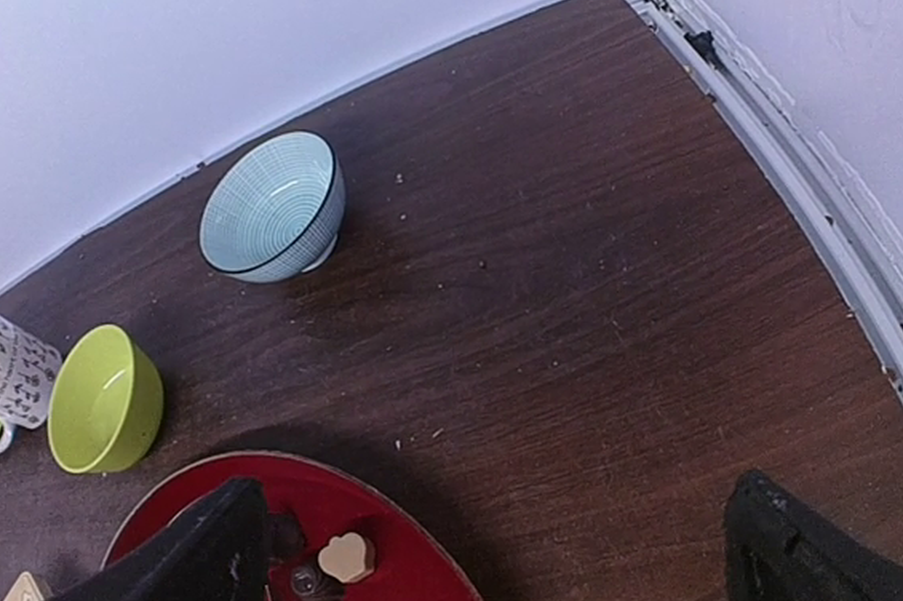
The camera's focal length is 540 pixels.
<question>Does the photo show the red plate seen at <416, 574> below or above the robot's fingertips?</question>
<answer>below</answer>
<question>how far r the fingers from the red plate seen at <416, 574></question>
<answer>7 inches</answer>
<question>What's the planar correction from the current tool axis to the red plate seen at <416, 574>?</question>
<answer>1 inch to the left; 6 inches down</answer>
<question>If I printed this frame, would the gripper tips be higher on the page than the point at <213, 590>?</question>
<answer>yes</answer>
